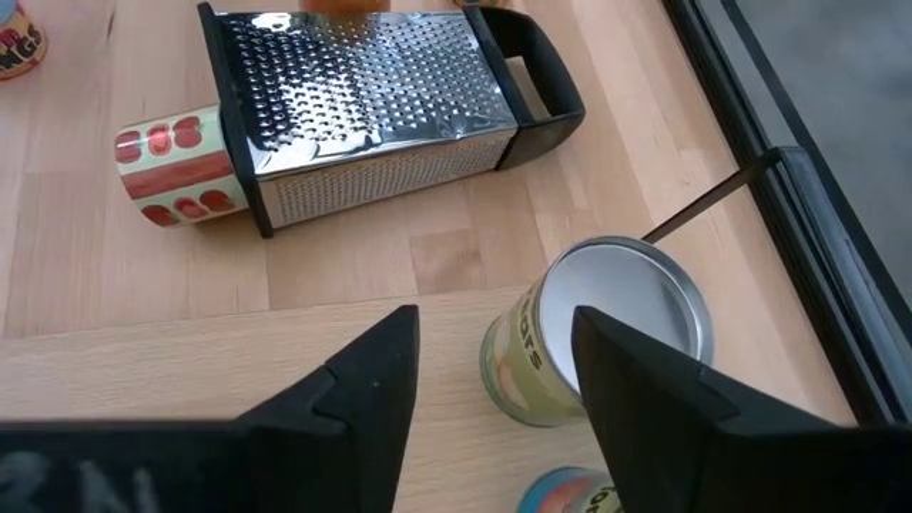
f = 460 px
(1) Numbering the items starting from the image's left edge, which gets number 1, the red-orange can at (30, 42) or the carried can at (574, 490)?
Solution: the red-orange can
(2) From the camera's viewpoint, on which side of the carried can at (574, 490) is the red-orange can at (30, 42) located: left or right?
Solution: left
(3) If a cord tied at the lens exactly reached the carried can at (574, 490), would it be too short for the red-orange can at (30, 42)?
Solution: yes
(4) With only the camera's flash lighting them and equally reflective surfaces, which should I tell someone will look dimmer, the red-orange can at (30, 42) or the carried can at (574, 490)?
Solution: the red-orange can
